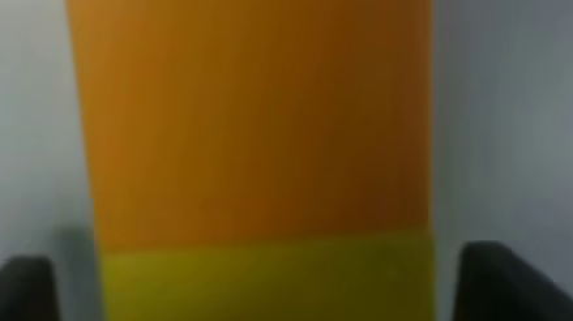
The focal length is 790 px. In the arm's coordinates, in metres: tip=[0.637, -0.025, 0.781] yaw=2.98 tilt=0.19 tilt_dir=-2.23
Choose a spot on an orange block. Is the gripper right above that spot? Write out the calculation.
Orange block: at (252, 25)
Going straight down, the gripper lands at: (238, 292)
Gap right in the image ~ 0.000 m
Gap up in the image ~ 0.043 m
Image right, in the arm's axes = (cos(yaw), sin(yaw)) = (cos(2.98), sin(2.98)) = (-0.987, 0.161)
Image up, in the arm's axes = (-sin(yaw), cos(yaw)) = (-0.161, -0.987)
Move = gap right * image right + gap up * image up = 0.000 * (-0.987, 0.161) + 0.043 * (-0.161, -0.987) = (-0.007, -0.042) m
Target = tip + move = (0.637, -0.025) + (-0.007, -0.042) = (0.630, -0.067) m
Distance to move = sqrt((-0.007)**2 + (-0.042)**2) = 0.043 m
Lined up (within 0.02 m)? 0.043 >= 0.02, so no
